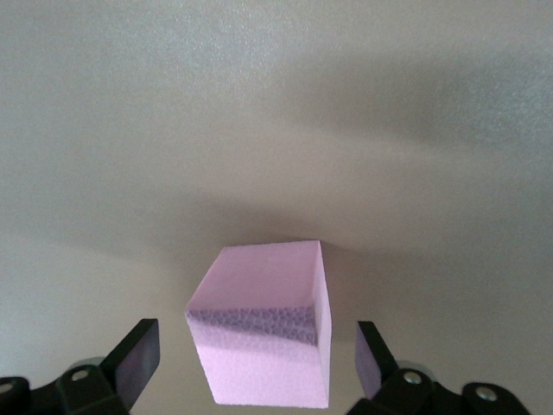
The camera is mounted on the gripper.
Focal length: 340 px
Query: Which is further into the scene, the point at <208, 190> or the point at <464, 32>?
Result: The point at <208, 190>.
Query: Which is further into the scene, the point at <378, 89> or the point at <177, 150>?
Result: The point at <177, 150>.
Query: Which is further into the scene, the point at <334, 62> or the point at <34, 176>?
Result: The point at <34, 176>.
Query: Find the depth of the point at <161, 311>. I need it in mm.
Result: About 234 mm.
Query: What's the as-the-crow-flies distance from the point at <34, 176> to the point at <208, 190>, in mm?
Result: About 115 mm.
Query: how far apart the point at <161, 311> and the point at <334, 62>
I need it in mm.
Result: About 194 mm.
Query: Report the point-to-point distance between the point at <177, 150> and the point at <378, 89>. I need it in mm.
Result: About 109 mm.
